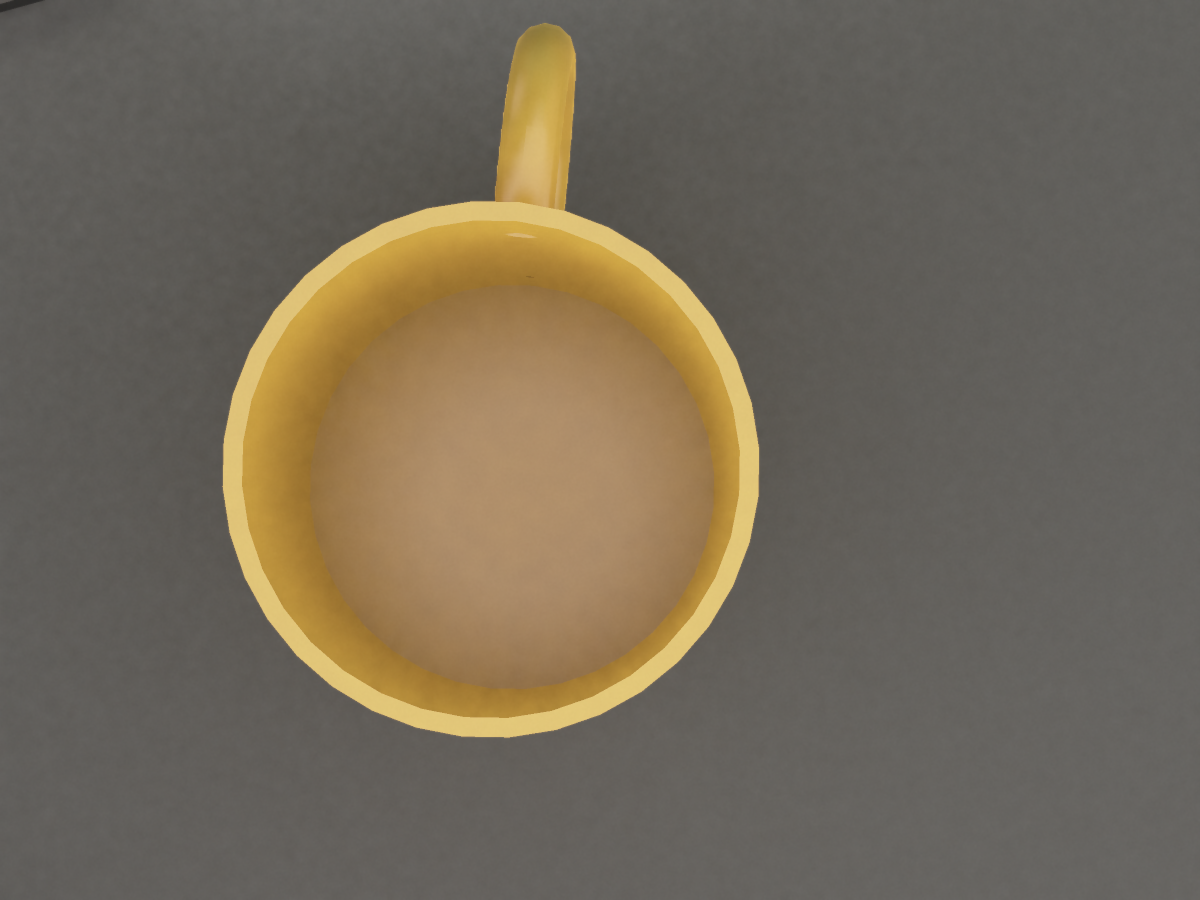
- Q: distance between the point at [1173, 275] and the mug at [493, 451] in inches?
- 5.3 inches
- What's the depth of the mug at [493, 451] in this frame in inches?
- 19.6 inches
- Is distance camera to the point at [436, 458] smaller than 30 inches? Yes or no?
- yes
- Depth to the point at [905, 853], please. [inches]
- 19.6 inches
